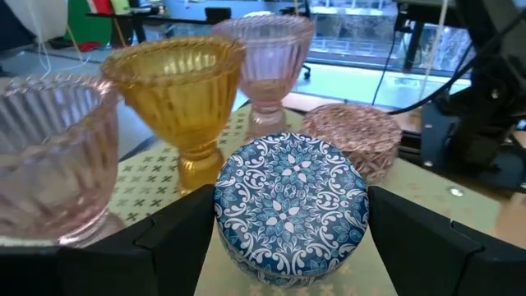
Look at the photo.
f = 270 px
Which way is the blue tin at (289, 205) from the fingertips, left or right, and how far?
0.1 cm left.

How much distance separates the camera from the blue tin at (289, 205)?
[A] 5.7 cm
[B] 9.8 cm
[B] 9.8 cm

